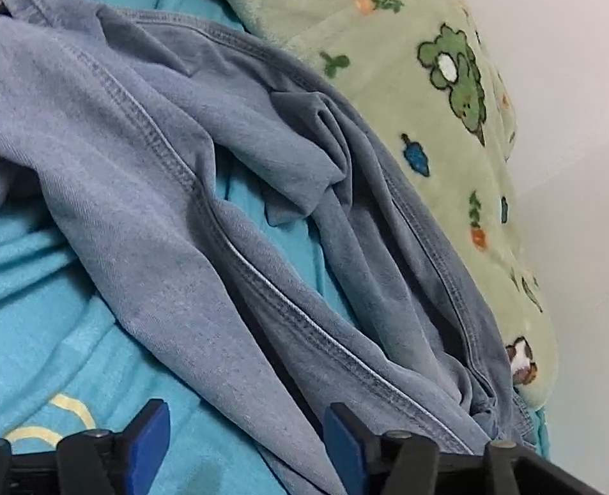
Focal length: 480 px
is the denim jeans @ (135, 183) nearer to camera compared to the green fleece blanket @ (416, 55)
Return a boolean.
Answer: true
